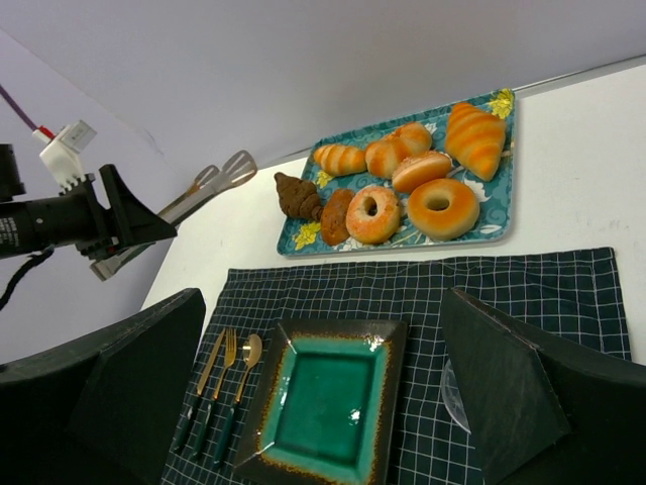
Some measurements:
Operator: Let me know the depth of the teal square plate at (389, 403).
A) 155 mm
B) 431 mm
C) 258 mm
D) 719 mm
Robot: B
Operator: between the spot at pixel (223, 115) and the spot at pixel (283, 443) which is further from camera
A) the spot at pixel (223, 115)
B) the spot at pixel (283, 443)
Robot: A
Operator: Which of the spot at pixel (153, 78) or the spot at pixel (299, 24) is the shorter distance from the camera?
A) the spot at pixel (299, 24)
B) the spot at pixel (153, 78)
Robot: A
Operator: Please determine how far apart the teal square plate at (389, 403) and the spot at pixel (108, 384) are.
A) 140 mm
B) 653 mm
C) 234 mm
D) 391 mm
Robot: D
Operator: Estimate depth: the spot at pixel (198, 282).
A) 412 mm
B) 798 mm
Robot: B
